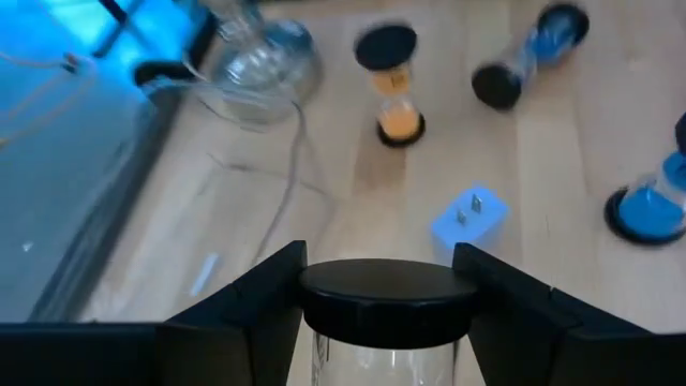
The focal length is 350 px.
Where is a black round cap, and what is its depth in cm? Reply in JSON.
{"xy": [393, 305], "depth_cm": 7.1}
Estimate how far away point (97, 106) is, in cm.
47.2
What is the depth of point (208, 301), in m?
0.067
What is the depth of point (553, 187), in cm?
27.2
